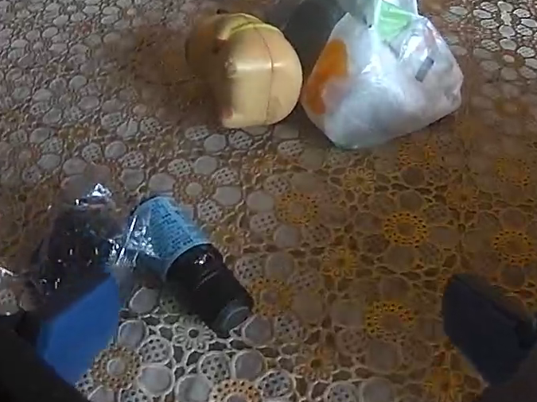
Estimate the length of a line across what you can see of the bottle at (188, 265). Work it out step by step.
Physical span ~ 2.3 cm
Edge pixels: (168, 285), (211, 244)
Span in the image = sqrt((211 - 168)**2 + (285 - 244)**2) = 59 px
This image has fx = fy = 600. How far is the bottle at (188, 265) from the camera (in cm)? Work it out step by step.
Depth = focal length * physical span / span in the image = 600 * 2.3 / 59 = 23.4 cm
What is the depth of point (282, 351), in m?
0.218
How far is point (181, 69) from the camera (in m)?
0.343
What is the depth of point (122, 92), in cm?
33.0
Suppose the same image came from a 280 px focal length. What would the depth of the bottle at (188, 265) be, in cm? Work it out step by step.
Depth = focal length * physical span / span in the image = 280 * 2.3 / 59 = 10.9 cm
